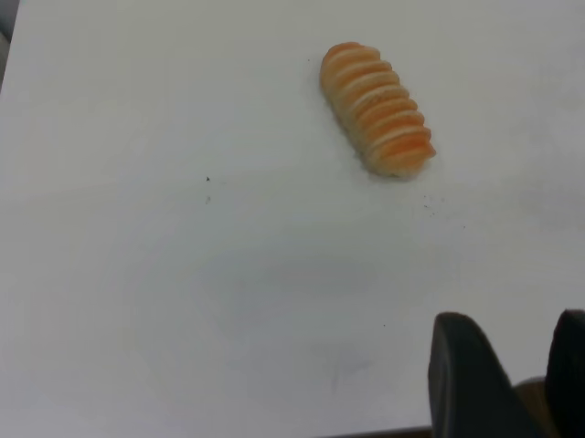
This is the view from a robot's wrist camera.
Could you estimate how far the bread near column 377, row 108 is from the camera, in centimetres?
Approx. 45.9 centimetres

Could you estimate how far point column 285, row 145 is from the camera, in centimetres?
Approx. 51.8 centimetres

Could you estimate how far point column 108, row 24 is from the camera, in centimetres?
Approx. 60.4 centimetres

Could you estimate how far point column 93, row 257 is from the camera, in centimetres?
Approx. 48.2 centimetres

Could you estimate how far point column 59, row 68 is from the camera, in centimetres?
Approx. 58.1 centimetres

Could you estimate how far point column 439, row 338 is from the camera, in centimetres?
Approx. 11.8 centimetres

